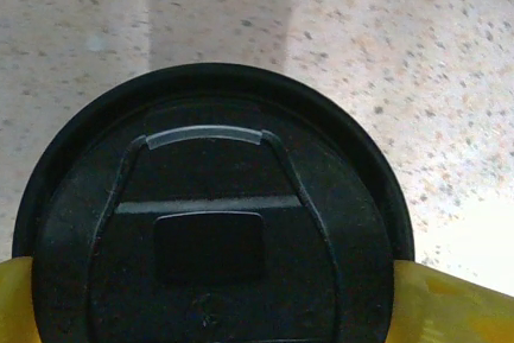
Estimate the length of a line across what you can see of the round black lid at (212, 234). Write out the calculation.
Physical size ≈ 8.2 cm
Edges: (14, 234), (411, 234)
Size in pixels = 411 - 14 = 397 px
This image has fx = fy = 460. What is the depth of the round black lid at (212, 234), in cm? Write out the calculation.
Distance = focal length × physical size / size in pixels = 460 × 8.2 / 397 = 9.5 cm
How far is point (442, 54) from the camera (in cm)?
21.6
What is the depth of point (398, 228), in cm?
9.3
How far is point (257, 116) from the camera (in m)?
0.087
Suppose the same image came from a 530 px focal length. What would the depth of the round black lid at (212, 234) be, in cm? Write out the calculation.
Distance = focal length × physical size / size in pixels = 530 × 8.2 / 397 = 10.9 cm
